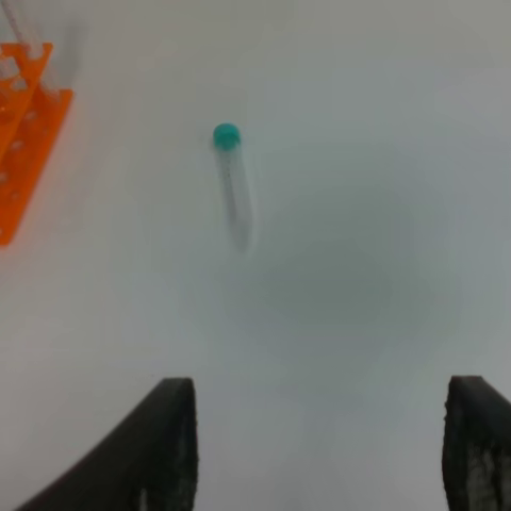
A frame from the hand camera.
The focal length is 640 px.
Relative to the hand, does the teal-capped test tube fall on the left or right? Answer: left
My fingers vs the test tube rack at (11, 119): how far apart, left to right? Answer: 19.4 centimeters to the left
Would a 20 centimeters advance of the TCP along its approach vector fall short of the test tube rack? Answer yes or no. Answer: yes
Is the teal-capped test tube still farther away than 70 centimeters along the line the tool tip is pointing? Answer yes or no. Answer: no
